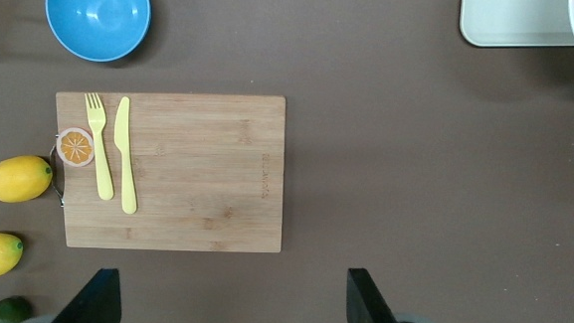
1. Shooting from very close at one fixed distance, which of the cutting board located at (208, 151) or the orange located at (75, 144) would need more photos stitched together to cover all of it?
The cutting board
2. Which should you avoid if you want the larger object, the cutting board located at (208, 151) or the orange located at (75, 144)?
The orange
